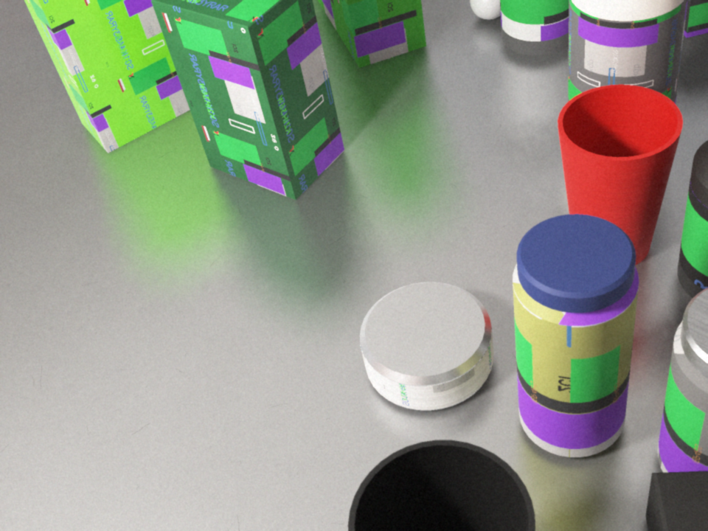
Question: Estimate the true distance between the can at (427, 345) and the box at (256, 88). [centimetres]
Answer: 23.4

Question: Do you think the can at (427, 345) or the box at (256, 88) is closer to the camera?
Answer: can

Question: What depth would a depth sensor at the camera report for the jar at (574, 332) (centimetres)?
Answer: 45.3

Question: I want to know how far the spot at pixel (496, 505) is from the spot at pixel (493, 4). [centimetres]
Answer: 54.3

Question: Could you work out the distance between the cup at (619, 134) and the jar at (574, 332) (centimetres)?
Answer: 22.0

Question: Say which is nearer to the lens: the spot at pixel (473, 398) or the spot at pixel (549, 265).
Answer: spot at pixel (549, 265)

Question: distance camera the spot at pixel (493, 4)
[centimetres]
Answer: 85.0

